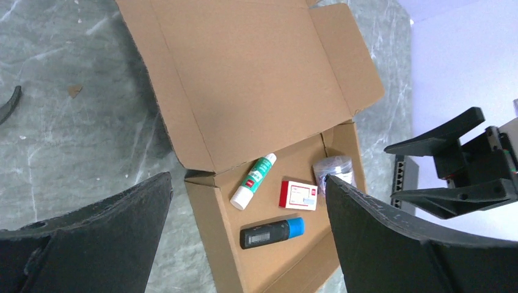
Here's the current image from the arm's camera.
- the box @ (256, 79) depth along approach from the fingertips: 16 centimetres
